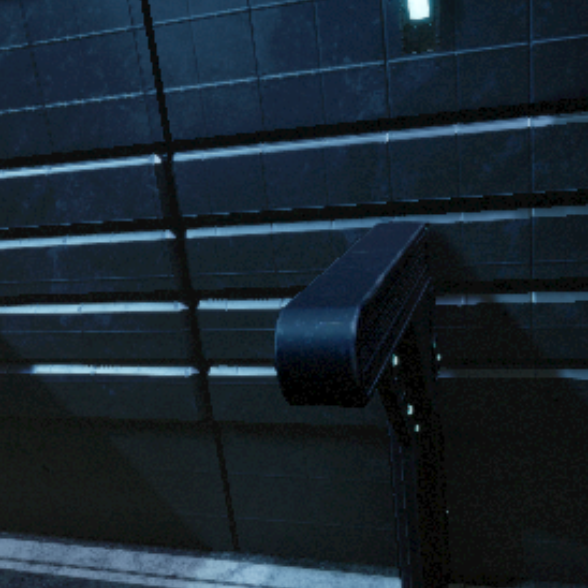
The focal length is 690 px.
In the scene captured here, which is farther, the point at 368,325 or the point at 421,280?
the point at 421,280

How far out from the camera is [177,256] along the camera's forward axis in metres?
8.97

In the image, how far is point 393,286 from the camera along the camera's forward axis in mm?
5833

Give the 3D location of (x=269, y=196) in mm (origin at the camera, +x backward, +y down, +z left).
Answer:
(-8280, -1133, 280)

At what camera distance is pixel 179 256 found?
29.5 ft

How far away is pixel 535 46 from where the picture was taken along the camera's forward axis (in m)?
7.16

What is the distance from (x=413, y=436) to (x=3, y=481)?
23.9ft

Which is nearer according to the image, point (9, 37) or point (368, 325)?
point (368, 325)

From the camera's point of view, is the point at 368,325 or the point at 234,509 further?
the point at 234,509

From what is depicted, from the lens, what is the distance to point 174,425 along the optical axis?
9.92 metres

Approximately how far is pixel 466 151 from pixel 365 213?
4.53 ft

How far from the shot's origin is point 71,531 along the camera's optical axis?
11167 mm

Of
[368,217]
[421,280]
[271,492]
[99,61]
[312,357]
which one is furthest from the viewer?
[271,492]

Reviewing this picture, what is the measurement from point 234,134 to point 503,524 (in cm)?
602

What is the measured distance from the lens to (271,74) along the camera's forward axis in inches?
319

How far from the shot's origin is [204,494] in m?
10.1

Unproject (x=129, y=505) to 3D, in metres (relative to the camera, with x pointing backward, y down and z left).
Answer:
(-10.62, 3.33, 2.55)

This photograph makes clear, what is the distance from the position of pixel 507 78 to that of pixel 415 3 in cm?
124

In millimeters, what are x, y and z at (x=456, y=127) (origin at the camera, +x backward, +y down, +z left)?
(-7470, -1766, -1758)

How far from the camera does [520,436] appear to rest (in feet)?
27.3

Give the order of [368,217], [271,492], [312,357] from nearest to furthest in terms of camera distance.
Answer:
1. [312,357]
2. [368,217]
3. [271,492]

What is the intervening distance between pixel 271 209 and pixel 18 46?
154 inches

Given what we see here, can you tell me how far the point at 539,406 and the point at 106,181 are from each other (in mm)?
6030
